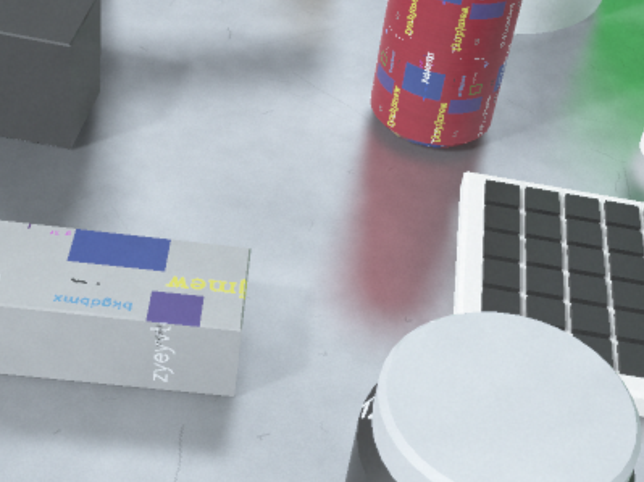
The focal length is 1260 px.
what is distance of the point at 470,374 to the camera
347 millimetres
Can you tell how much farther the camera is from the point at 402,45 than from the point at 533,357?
237 millimetres
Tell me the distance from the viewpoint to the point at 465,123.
612 millimetres
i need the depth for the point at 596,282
535 millimetres
